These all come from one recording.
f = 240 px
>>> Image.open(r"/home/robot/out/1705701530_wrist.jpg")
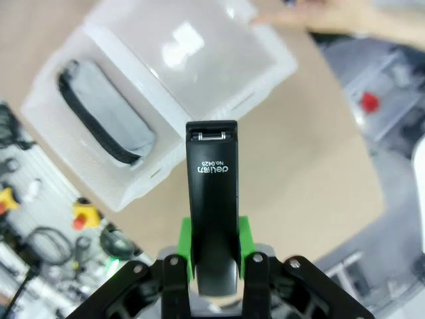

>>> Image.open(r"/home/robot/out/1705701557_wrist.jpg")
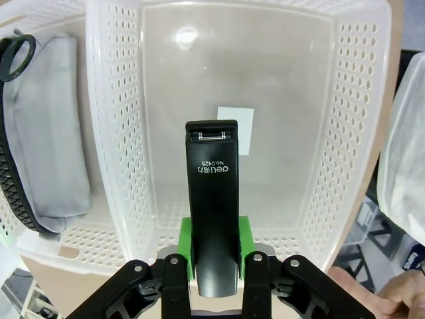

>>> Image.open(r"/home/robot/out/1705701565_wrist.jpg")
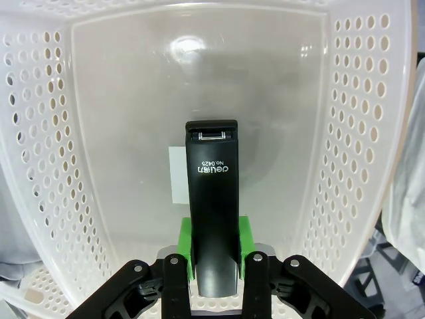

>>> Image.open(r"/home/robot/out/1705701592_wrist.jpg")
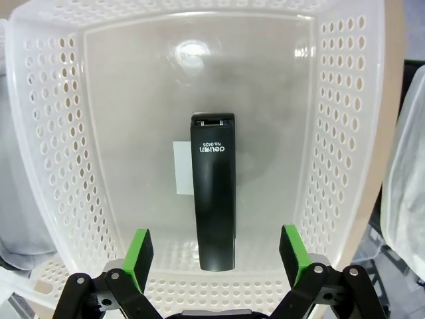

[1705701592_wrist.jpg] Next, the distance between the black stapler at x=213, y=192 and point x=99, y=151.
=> Best guess: 11.3 cm.
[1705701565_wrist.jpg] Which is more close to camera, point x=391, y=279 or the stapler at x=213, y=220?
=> The stapler at x=213, y=220 is nearer the lens.
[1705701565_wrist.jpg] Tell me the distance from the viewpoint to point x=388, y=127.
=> Looks like 9.4 cm.
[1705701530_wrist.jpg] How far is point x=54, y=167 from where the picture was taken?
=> Its depth is about 62.6 cm.
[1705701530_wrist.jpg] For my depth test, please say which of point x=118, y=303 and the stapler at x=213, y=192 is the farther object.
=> It's the stapler at x=213, y=192.
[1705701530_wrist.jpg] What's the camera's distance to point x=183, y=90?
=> 42.5 cm or so.
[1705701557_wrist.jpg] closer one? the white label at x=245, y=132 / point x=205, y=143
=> Point x=205, y=143 sits closer.
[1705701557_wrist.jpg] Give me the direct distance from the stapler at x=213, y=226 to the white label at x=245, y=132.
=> About 13.4 cm apart.
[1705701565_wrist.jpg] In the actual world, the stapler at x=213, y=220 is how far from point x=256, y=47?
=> Just about 11.1 cm.
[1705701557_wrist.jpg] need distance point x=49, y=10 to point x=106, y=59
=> It's about 8.9 cm.
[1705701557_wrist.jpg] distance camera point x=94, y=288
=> Approximately 37.6 cm.
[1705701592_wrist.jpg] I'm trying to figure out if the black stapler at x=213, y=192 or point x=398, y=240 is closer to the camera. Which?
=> The black stapler at x=213, y=192 is nearer.
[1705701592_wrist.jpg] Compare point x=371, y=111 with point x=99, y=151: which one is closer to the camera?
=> Going with point x=371, y=111.
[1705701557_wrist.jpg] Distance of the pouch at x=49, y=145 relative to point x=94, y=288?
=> Best guess: 30.8 cm.
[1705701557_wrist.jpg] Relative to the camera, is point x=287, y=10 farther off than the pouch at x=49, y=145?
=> Nope
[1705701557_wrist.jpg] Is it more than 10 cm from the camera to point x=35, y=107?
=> Yep
